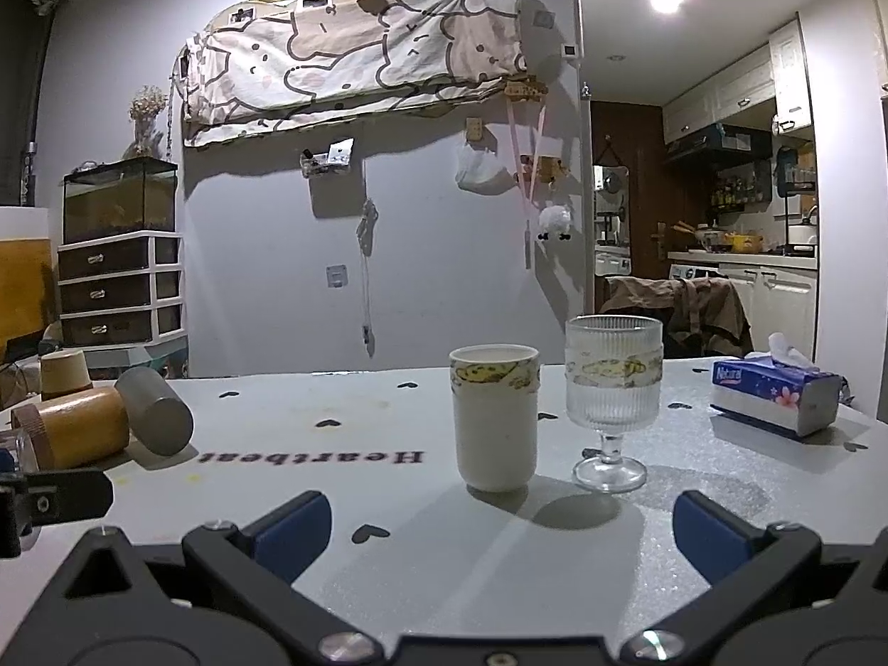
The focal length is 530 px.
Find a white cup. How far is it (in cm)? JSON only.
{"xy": [493, 379], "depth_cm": 34.9}
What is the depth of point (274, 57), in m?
1.149
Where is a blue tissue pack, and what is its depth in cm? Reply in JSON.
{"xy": [793, 401], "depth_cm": 43.7}
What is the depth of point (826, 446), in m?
0.422
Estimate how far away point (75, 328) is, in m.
1.043
